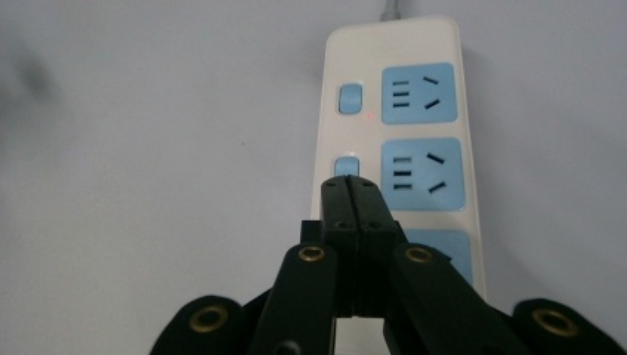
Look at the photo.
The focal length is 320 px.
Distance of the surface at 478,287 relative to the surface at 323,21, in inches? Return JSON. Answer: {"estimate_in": 7.6}
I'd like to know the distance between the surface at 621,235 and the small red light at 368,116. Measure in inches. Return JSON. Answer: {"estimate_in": 4.7}
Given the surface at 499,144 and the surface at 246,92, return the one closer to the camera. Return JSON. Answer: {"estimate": "surface at 499,144"}
